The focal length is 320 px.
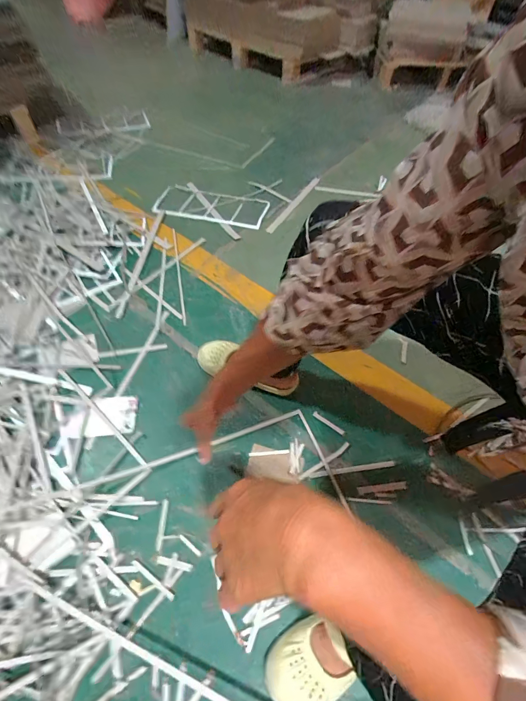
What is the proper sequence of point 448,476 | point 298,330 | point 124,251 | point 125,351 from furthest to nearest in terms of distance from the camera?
point 124,251
point 125,351
point 448,476
point 298,330

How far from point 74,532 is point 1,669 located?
0.190 metres

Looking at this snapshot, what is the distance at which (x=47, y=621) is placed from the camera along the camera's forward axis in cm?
53.4

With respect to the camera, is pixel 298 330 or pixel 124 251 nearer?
pixel 298 330

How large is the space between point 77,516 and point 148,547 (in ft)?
0.491

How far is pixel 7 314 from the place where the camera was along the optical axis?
0.867 meters

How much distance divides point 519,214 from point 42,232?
1.243 metres

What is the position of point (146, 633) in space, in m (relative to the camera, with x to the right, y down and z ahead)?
(-0.191, 0.465, 0.532)

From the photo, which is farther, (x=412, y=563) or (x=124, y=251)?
(x=124, y=251)

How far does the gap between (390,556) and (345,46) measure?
7.903 feet

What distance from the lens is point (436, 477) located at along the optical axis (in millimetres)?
686

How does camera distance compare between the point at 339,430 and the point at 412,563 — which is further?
the point at 339,430

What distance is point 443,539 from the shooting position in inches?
24.52

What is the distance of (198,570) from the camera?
0.584 metres

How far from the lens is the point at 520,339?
267 mm

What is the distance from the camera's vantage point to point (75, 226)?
3.512ft

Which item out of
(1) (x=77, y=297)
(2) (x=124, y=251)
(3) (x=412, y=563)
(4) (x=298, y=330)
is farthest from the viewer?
(2) (x=124, y=251)

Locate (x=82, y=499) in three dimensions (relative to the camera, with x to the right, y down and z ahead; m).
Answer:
(-0.354, 0.292, 0.635)

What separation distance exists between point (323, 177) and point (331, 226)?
3.714 feet

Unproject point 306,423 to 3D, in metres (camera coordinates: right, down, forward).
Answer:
(0.099, 0.167, 0.737)

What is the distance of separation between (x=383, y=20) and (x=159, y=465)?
2.421m

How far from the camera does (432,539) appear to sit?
624 mm

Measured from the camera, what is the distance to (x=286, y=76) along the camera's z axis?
5.808 feet
